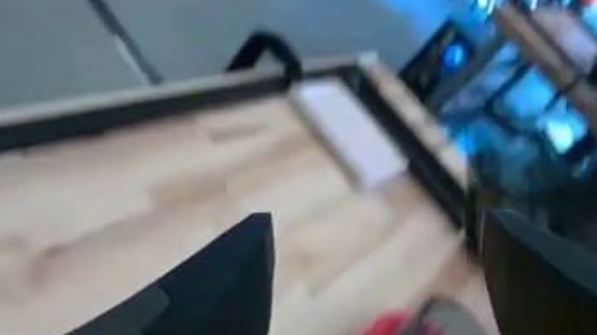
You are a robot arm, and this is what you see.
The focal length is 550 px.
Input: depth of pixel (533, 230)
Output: 0.09 m
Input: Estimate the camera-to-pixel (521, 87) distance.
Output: 3.27 m
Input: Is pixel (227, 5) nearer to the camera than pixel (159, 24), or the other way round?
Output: Pixel (159, 24)
